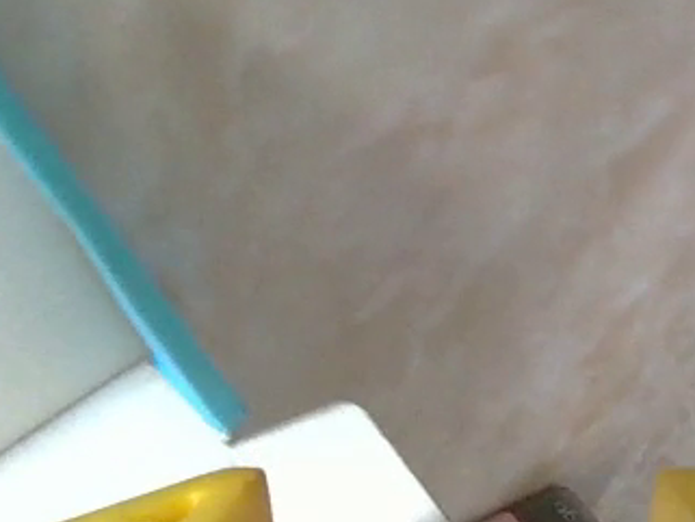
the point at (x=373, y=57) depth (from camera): 17.1 cm.
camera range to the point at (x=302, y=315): 20.9 cm.
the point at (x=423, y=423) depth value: 27.5 cm.
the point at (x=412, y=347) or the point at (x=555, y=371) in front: The point at (x=412, y=347).
